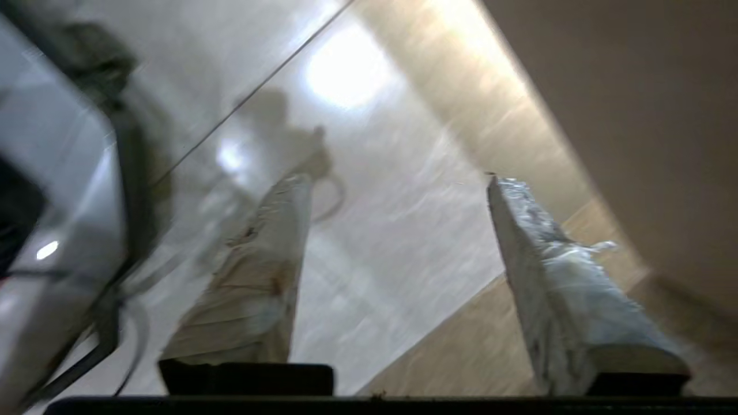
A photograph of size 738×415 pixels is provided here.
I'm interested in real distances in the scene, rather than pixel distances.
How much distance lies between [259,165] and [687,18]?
0.513 m

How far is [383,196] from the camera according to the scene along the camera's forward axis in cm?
62.7

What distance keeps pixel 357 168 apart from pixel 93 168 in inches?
13.90

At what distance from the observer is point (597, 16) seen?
25.4 cm

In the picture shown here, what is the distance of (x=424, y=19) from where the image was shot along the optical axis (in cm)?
54.6

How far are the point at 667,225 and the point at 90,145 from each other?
1.874ft

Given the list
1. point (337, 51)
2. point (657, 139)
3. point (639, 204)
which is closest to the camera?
point (657, 139)

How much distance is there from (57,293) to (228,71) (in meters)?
0.348

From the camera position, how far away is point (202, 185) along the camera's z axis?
0.576m

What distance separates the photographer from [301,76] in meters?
0.546

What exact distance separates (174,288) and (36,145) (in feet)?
1.202

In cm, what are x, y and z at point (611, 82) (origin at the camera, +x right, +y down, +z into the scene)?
(19.5, -10.5, 29.2)

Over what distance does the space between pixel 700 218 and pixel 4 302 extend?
0.682 meters

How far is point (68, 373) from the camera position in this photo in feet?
1.543

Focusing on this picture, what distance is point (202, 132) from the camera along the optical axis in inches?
21.75

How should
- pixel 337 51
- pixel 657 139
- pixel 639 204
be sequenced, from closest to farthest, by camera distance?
pixel 657 139, pixel 639 204, pixel 337 51

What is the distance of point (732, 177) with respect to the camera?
26.0cm

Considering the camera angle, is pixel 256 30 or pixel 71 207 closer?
pixel 71 207

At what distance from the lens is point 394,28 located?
0.544 meters

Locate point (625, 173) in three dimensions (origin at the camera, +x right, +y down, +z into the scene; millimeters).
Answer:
(266, -41, 377)

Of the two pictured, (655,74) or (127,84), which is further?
(127,84)

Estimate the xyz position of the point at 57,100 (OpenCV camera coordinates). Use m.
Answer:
(-0.269, -0.097, 0.314)
